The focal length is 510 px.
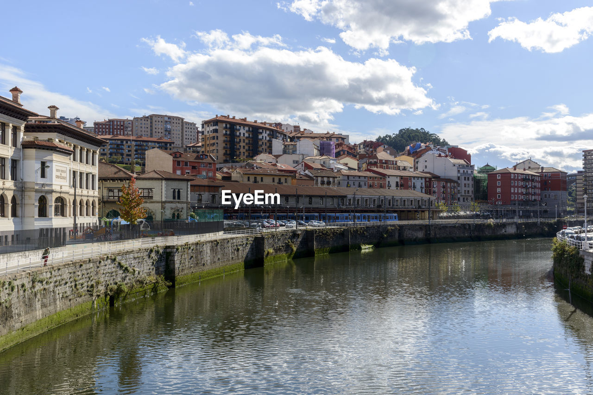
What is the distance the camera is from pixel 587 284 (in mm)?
38594

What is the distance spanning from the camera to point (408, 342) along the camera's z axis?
97.7 ft

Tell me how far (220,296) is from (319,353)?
16.7m

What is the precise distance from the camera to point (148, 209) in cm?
7375

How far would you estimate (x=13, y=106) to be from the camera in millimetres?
42000

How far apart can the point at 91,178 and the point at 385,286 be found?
37.3 m

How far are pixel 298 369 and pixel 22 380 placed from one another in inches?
492

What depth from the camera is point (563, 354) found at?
2766 centimetres

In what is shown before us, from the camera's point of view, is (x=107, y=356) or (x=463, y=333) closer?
(x=107, y=356)

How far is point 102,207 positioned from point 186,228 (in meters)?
26.0

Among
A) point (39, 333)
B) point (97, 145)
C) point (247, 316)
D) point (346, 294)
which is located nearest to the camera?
point (39, 333)

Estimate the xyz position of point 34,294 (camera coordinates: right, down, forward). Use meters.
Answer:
(-13.74, 5.12, 26.66)

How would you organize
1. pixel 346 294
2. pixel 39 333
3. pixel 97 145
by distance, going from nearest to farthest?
1. pixel 39 333
2. pixel 346 294
3. pixel 97 145

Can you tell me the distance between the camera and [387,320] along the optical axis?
115ft

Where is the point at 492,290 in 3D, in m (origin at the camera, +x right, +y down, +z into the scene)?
(18.33, 8.70, 47.53)

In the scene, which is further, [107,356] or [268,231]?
[268,231]

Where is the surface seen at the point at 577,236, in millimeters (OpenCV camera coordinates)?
(32109, 4428, 58094)

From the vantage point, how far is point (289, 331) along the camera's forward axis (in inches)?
1248

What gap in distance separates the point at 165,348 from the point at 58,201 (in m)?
28.2

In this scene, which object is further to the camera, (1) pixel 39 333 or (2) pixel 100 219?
(2) pixel 100 219

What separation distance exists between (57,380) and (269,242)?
136 feet

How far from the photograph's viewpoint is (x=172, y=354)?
27172mm

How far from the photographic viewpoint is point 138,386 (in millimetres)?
23000
